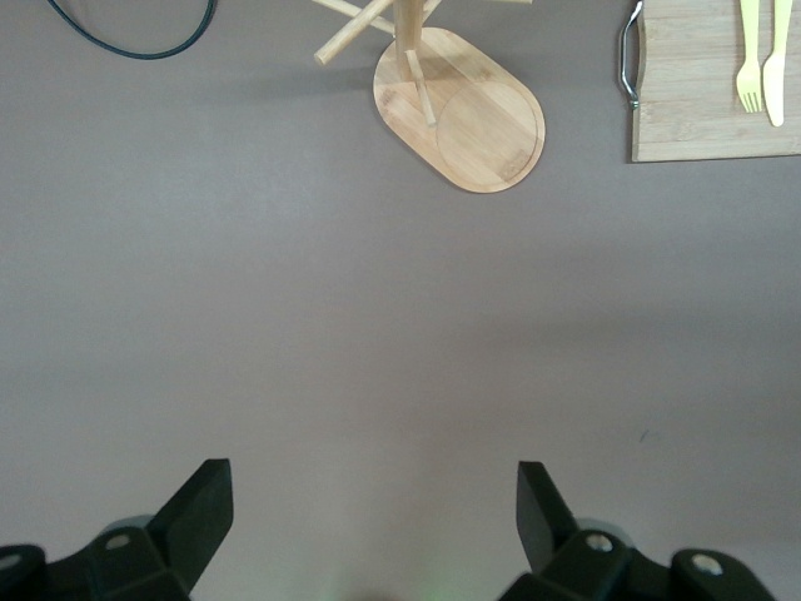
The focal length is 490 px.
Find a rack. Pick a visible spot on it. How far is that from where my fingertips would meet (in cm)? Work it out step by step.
Where the fingertips would meet: at (373, 489), depth ≈ 16.4 cm
Rack: at (461, 110), depth ≈ 56.8 cm
Ahead = object depth - fingertip depth = 56.8 - 16.4 = 40.4 cm
Right of the fingertips ≈ 7.7 cm
Down from the fingertips ≈ -29.1 cm
Straight-line distance = √(ahead² + right² + down²) = √(40.4² + 7.7² + (-29.1)²) = 50.4 cm
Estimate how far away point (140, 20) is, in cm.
56.1
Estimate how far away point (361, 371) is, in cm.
63.7
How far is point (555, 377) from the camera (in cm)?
63.7
